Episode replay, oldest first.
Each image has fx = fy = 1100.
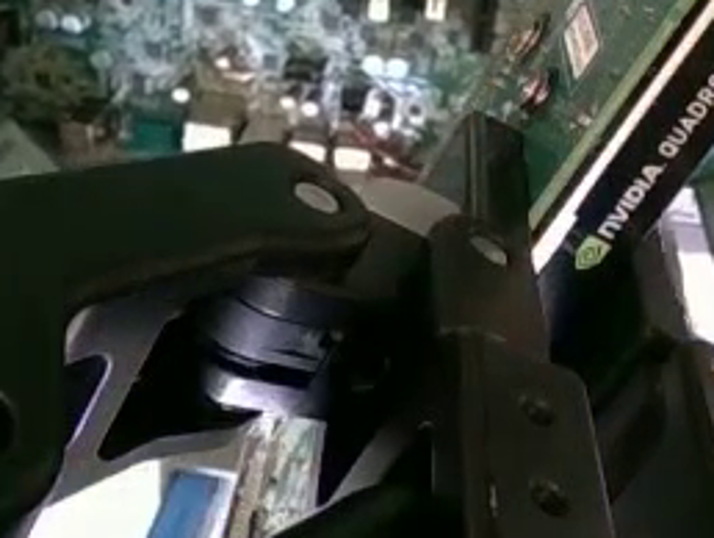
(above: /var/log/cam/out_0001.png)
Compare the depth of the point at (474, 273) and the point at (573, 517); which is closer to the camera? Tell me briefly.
That's the point at (573, 517).
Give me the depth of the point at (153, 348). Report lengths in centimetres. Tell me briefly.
Depth: 10.6 cm.
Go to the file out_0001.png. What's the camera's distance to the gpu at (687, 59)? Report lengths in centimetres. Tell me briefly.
Close to 12.1 cm.
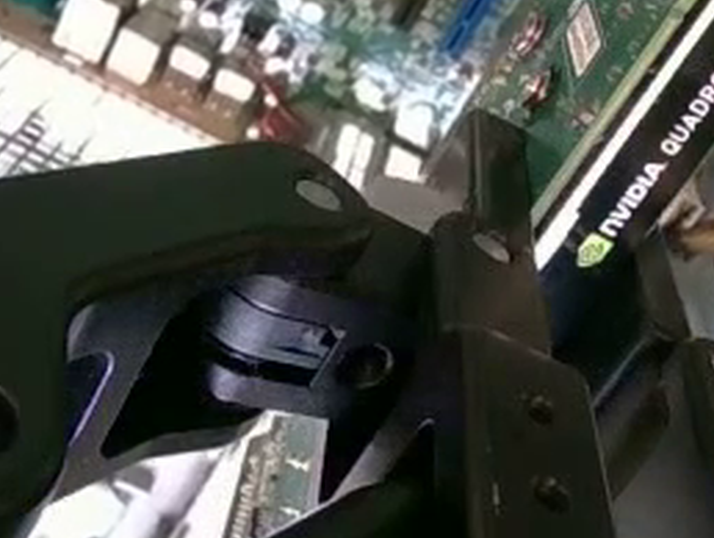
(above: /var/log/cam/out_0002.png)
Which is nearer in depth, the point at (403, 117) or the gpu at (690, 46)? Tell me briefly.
The gpu at (690, 46).
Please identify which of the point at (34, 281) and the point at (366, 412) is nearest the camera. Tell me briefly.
The point at (34, 281) is closest.
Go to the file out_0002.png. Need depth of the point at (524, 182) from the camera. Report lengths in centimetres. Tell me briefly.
I'd say 14.1 cm.
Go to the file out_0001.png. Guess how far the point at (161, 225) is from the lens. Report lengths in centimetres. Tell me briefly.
It's 9.7 cm away.
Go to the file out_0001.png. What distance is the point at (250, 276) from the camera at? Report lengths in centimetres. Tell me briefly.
Estimated at 10.1 cm.
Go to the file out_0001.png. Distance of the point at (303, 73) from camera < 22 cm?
Nope.
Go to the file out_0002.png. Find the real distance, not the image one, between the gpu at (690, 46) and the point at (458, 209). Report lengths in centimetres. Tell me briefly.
About 3.5 cm.
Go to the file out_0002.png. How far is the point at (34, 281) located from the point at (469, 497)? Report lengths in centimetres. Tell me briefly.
Close to 3.6 cm.
